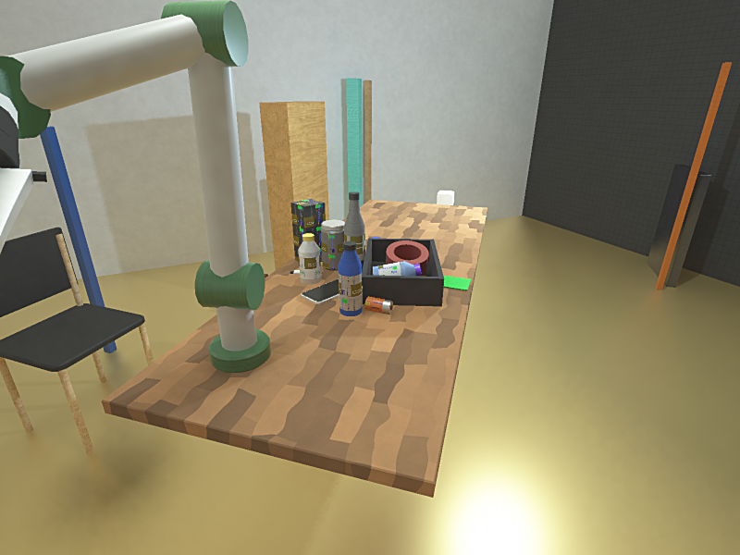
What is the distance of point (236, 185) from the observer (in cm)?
70.0

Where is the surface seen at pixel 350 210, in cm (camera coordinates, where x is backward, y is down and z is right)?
(-116.1, -18.6, -5.5)

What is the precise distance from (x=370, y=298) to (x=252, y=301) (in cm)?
32.4

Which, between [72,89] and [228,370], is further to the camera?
[228,370]

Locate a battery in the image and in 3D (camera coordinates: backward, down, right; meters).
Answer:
[378, 305], at (-0.985, 0.066, 0.021)

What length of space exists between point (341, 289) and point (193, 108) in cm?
47.4

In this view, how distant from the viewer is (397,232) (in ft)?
5.212

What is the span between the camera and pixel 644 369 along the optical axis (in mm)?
2343

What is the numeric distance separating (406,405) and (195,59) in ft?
2.066

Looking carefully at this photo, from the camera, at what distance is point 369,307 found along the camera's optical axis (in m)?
0.995

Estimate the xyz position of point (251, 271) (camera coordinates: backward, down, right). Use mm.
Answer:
(-740, -11, -210)

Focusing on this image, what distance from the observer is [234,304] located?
0.741m

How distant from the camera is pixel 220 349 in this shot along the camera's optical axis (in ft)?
2.610

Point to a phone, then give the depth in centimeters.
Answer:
[323, 293], 108.0 centimeters

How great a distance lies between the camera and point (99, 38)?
534 millimetres

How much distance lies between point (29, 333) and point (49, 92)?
1762mm

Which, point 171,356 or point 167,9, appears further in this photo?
point 171,356

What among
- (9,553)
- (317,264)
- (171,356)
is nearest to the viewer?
(171,356)

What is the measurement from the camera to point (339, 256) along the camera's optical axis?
1224 millimetres

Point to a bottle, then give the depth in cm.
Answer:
[350, 281], 95.0 cm
